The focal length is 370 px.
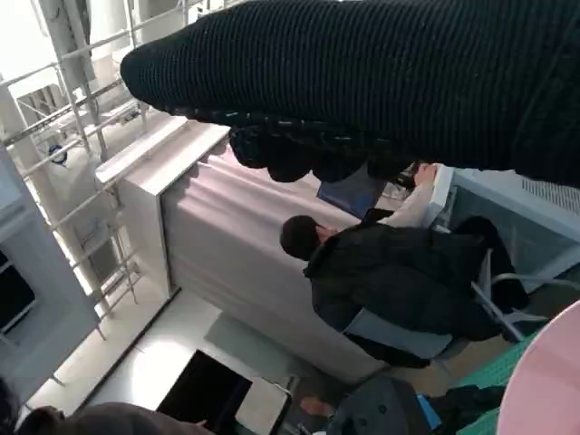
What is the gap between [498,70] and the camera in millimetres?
57

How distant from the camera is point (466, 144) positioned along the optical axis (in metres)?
0.063

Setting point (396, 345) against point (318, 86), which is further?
point (396, 345)

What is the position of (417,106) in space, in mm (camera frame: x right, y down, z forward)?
(22, -19, 63)

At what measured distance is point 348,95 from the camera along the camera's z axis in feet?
0.218

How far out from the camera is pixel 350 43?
64mm

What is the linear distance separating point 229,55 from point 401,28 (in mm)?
32

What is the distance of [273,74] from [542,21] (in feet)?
0.142

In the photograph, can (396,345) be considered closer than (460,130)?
No

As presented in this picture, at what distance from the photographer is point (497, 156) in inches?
2.48

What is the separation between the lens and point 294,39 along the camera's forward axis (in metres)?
0.067

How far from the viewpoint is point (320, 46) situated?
0.065m

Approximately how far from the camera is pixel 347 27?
6.5 centimetres

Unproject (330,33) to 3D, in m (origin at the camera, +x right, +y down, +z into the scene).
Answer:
(0.007, -0.033, 0.065)

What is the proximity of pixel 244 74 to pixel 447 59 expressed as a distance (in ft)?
0.121

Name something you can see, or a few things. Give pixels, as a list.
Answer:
- seated person [390, 273]
